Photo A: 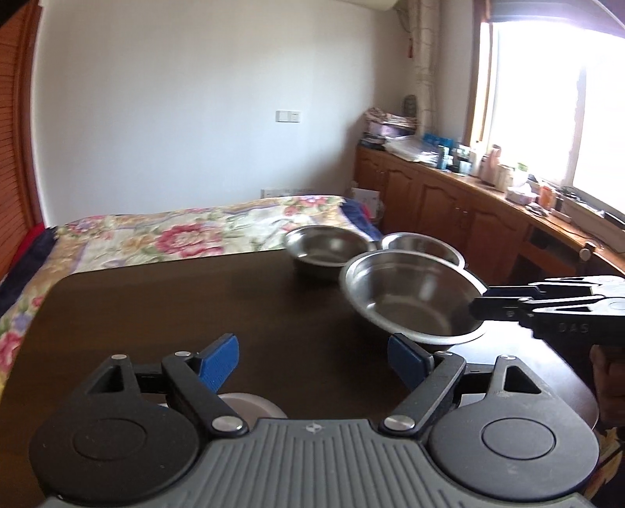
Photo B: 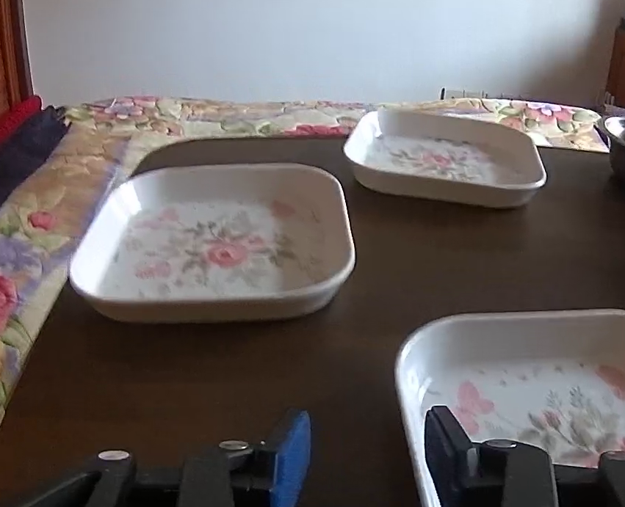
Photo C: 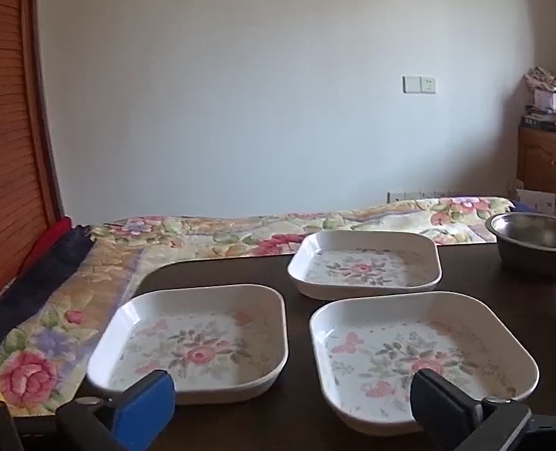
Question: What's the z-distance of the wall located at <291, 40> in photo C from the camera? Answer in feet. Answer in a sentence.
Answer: I'd estimate 6.7 feet.

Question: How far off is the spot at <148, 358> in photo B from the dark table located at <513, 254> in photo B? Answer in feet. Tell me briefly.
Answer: Estimated: 0.7 feet.

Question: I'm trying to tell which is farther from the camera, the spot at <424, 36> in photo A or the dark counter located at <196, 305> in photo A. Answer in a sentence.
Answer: The spot at <424, 36> in photo A is further.

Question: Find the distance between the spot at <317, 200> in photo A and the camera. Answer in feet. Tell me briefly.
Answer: Around 4.8 feet.

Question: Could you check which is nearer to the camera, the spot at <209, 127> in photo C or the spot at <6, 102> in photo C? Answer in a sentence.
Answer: The spot at <6, 102> in photo C is in front.

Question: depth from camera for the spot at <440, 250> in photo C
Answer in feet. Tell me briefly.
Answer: Looks like 1.7 feet.

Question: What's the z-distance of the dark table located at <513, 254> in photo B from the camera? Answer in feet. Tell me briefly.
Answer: Around 1.0 feet.

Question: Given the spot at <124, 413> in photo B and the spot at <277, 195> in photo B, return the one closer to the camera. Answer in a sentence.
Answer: It's the spot at <124, 413> in photo B.

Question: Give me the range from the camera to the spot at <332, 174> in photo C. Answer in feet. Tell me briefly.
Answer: 7.4 feet or so.

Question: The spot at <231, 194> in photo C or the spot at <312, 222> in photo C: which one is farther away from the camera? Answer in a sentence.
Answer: The spot at <231, 194> in photo C is more distant.

